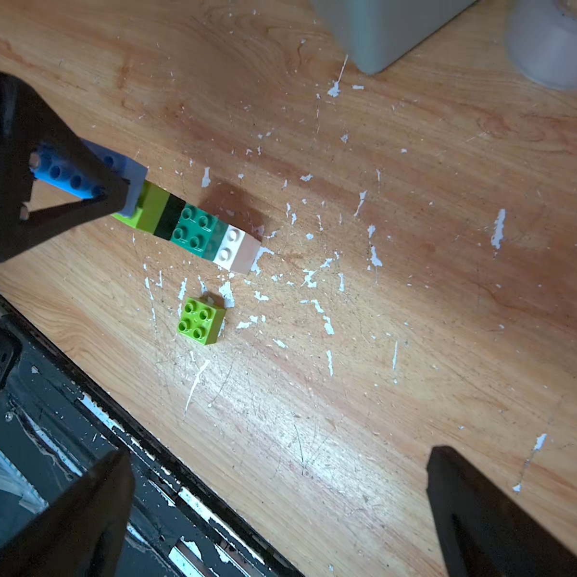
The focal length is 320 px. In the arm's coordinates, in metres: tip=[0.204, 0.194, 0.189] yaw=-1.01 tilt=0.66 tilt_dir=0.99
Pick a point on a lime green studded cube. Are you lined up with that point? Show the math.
Lime green studded cube: pixel (200, 319)
Where the gripper would land if lowered vertically: (347, 377)
Gap right in the image ≈ -0.123 m
Gap up in the image ≈ 0.043 m
Image right, in the arm's axes = (cos(yaw), sin(yaw)) = (cos(-1.01), sin(-1.01)) = (0.532, -0.847)
Image up, in the arm's axes = (-sin(yaw), cos(yaw)) = (0.847, 0.532)
Move = gap right × image right + gap up × image up = -0.123 × (0.532, -0.847) + 0.043 × (0.847, 0.532) = (-0.029, 0.127) m
New position = tip + move = (0.204, 0.194) + (-0.029, 0.127) = (0.175, 0.321) m
Length of the move = √((-0.029)² + 0.127²) = 0.130 m
Lined up (within 0.02 m)? 0.130 ≥ 0.02, so no
